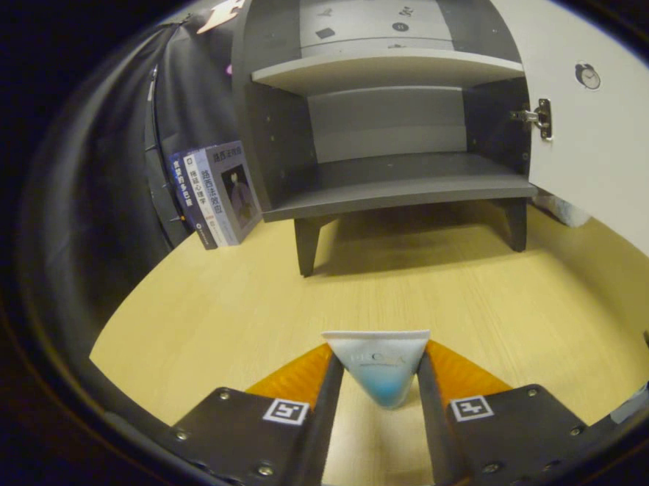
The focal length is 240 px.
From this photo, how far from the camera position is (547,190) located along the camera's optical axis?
0.578 ft

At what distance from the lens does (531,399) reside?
0.044 m

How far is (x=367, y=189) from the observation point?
0.287 m

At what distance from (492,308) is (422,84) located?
48.3cm

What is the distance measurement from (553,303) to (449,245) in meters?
0.197

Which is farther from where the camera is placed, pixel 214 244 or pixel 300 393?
pixel 214 244

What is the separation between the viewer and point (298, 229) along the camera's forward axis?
33.5 cm

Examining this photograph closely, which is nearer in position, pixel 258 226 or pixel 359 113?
pixel 359 113

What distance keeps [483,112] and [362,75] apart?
8.93 inches

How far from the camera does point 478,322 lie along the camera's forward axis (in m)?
0.210

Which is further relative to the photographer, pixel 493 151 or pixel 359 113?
pixel 359 113

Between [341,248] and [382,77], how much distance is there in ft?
1.168

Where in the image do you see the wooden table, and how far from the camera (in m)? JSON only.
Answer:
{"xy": [235, 307], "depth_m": 0.341}

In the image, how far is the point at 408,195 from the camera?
9.75 inches

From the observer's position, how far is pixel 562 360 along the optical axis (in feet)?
0.391

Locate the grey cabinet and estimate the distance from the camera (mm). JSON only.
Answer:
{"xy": [389, 123], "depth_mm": 434}

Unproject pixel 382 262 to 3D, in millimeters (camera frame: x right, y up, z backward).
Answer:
(87, -34, -353)

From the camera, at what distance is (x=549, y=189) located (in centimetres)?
17.1

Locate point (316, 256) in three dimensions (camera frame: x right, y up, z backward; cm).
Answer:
(-1.4, -2.6, -41.0)
